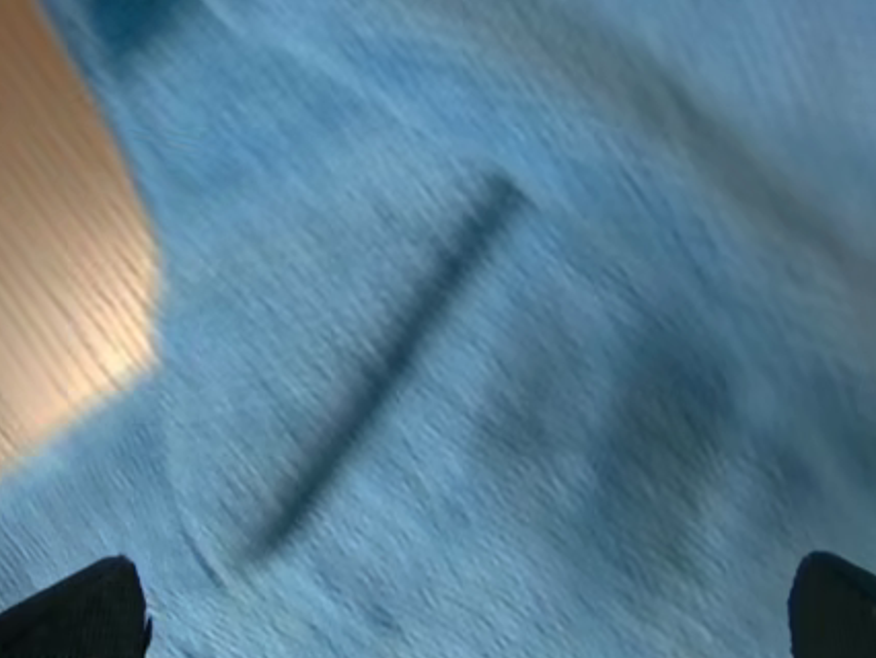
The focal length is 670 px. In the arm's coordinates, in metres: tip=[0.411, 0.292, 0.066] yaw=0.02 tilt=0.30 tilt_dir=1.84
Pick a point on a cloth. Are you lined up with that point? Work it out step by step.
Cloth: pixel (638, 313)
Where the gripper would land: (480, 460)
Offset right in the image ≈ 0.038 m
Offset up in the image ≈ 0.038 m
Image right, in the arm's axes = (cos(yaw), sin(yaw)) = (cos(0.02), sin(0.02)) = (1.000, 0.020)
Image up, in the arm's axes = (-sin(yaw), cos(yaw)) = (-0.020, 1.000)
Move = offset right × image right + offset up × image up = 0.038 × (1.000, 0.020) + 0.038 × (-0.020, 1.000) = (0.037, 0.039) m
New position = tip + move = (0.411, 0.292) + (0.037, 0.039) = (0.448, 0.331) m
Length of the move = √(0.037² + 0.039²) = 0.054 m
Lined up (within 0.02 m)? 0.054 ≥ 0.02, so no
